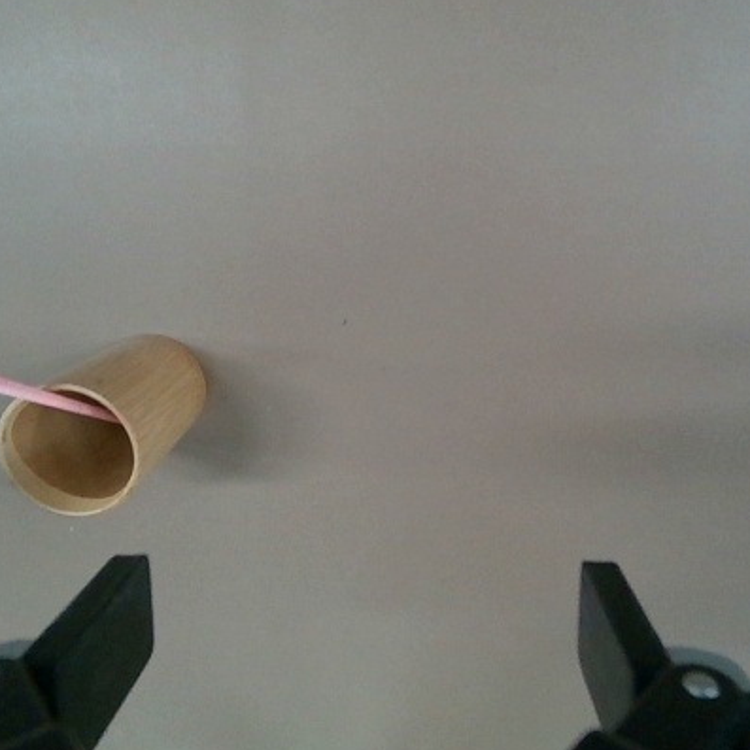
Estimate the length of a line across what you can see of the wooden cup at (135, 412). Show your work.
Actual size ≈ 14.0 cm
Opposite edges: (13, 482), (203, 375)
Size in pixels = √((203 − 13)² + (482 − 375)²) = 218 px
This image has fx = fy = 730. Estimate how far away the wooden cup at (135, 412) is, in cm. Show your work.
Depth = focal length × actual size ÷ size in pixels = 730 × 14.0 ÷ 218 = 46.9 cm
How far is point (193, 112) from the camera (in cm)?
49.7
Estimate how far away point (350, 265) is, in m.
0.516
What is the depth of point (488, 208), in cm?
50.5
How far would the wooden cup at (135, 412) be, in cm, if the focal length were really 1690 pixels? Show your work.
Depth = focal length × actual size ÷ size in pixels = 1690 × 14.0 ÷ 218 = 108.5 cm
